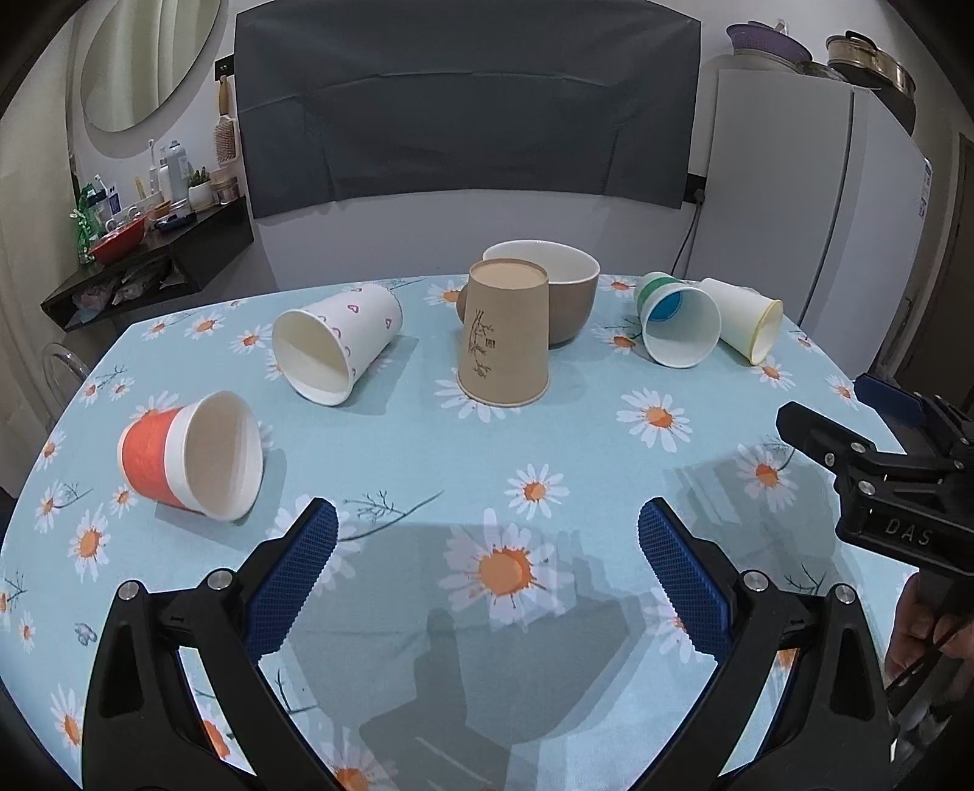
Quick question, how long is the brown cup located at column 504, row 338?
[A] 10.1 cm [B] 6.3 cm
[A] 10.1 cm
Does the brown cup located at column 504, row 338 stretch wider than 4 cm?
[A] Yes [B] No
[A] Yes
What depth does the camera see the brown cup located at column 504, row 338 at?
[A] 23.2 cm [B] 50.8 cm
[A] 23.2 cm
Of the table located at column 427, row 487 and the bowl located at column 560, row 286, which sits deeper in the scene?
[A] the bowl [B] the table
[A] the bowl
